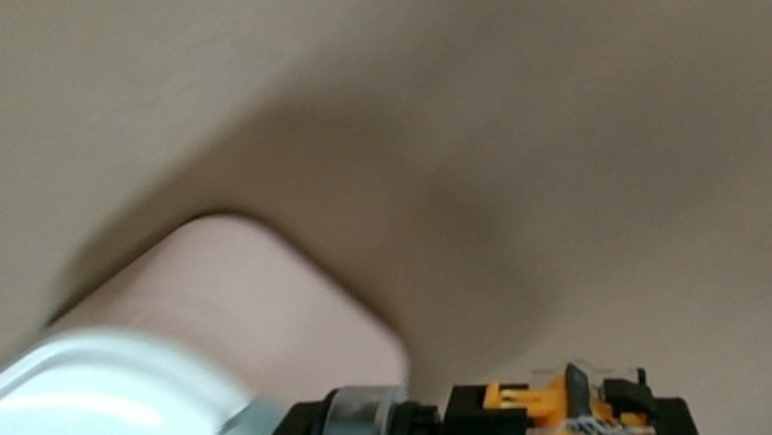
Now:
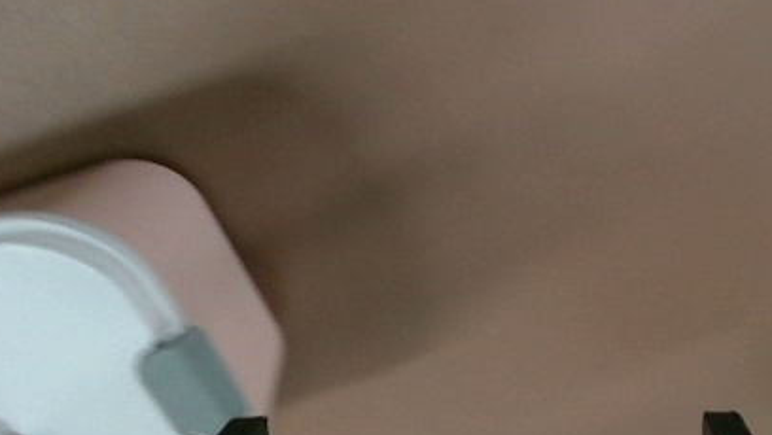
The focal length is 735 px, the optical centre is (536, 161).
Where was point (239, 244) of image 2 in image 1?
[331, 267]
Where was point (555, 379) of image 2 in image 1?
[699, 333]
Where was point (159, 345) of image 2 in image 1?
[227, 423]
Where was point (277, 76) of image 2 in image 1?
[295, 103]
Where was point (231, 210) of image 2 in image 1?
[310, 239]
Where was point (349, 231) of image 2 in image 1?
[427, 234]
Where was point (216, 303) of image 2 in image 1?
[300, 349]
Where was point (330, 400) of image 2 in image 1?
hidden
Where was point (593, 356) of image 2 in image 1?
[735, 304]
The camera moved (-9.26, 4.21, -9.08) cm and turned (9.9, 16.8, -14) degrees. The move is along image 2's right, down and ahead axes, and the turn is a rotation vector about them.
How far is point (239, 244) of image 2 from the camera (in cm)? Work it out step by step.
Same point in image 1: (331, 267)
Lens distortion: small
Without the rotation = (331, 267) rotated by (-9.9, -16.8, 14) degrees = (15, 334)
Disparity in x = 15 − 239 = -224 px
Pixels from centre = 15 − 536 = -521 px
Depth = (focal length × move right − pixels from centre × move ahead) ÷ disparity = (735 × (-9.26) − (-521) × (-9.08)) ÷ (-224) = (-6806.1 − 4730.68) ÷ (-224) = -11536.78 ÷ (-224) = 51.5 cm
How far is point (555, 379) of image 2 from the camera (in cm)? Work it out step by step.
Same point in image 1: (699, 333)
Lens distortion: small
Without the rotation = (699, 333) rotated by (-9.9, -16.8, 14) degrees = (421, 480)
Disparity in x = 421 − 555 = -134 px
Pixels from centre = 421 − 536 = -115 px
Depth = (focal length × move right − pixels from centre × move ahead) ÷ disparity = (735 × (-9.26) − (-115) × (-9.08)) ÷ (-134) = (-6806.1 − 1044.2) ÷ (-134) = -7850.3 ÷ (-134) = 58.6 cm
